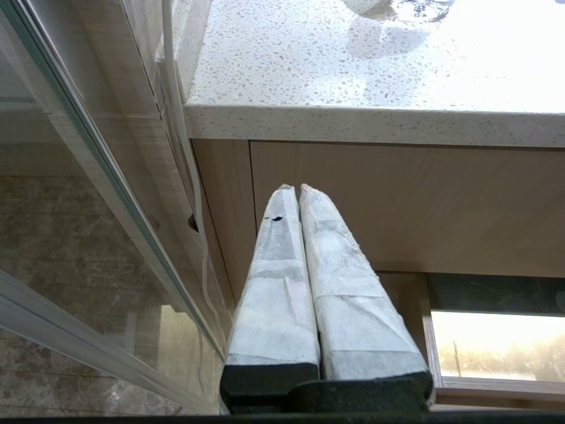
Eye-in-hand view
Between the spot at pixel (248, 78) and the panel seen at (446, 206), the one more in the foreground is the spot at pixel (248, 78).
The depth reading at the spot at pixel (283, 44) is 13.3 inches.
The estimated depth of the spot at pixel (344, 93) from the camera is 12.2 inches.
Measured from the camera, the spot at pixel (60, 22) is 8.2 inches away.
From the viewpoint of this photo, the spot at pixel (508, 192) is 17.2 inches away.
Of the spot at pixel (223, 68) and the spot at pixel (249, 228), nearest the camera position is the spot at pixel (223, 68).
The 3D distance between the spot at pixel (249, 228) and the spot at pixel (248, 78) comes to 9.8 inches.
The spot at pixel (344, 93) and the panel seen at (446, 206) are 9.1 inches apart.
